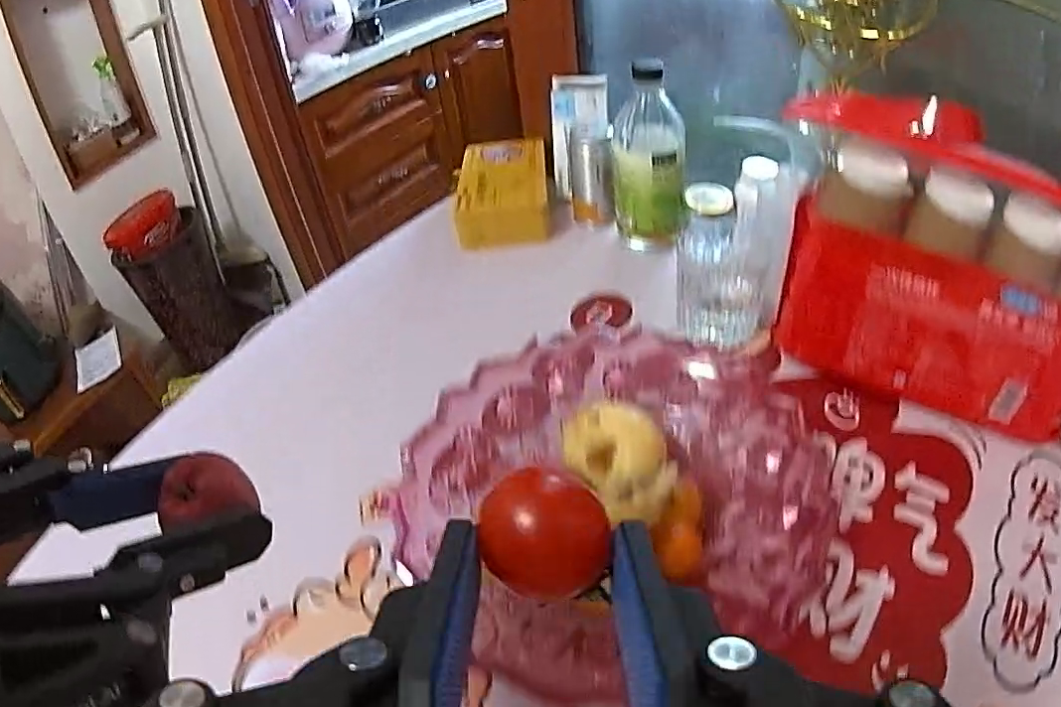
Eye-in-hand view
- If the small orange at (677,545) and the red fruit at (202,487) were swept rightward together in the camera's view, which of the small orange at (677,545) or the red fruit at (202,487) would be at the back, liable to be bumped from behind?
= the red fruit
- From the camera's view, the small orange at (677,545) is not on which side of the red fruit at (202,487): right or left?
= left
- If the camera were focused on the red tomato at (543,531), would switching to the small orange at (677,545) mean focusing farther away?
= yes
